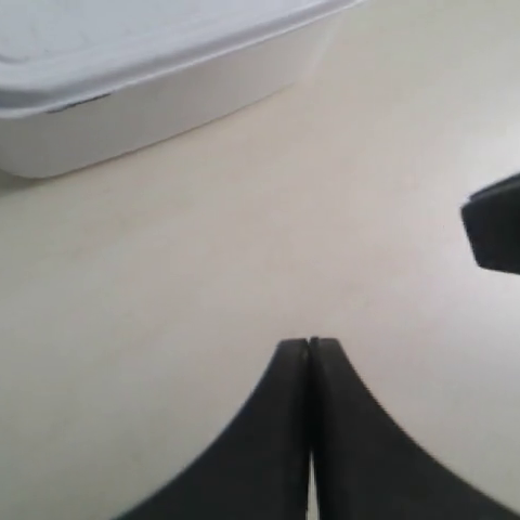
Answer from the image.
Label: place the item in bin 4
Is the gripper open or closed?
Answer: The gripper looks closed, with its two fingers together at the tips.
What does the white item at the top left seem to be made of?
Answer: Probably plastic
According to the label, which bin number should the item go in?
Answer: Bin 4
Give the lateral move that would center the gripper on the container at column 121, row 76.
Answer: 6.6 cm to the left
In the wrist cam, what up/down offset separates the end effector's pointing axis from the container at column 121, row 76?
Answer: 5.8 cm up
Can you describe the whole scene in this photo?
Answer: A pale, cream-coloured surface fills most of the view, with part of a white container with a rim at the top left. Dark gripper fingers reach in from the bottom, and part of a dark object shows at the right edge.
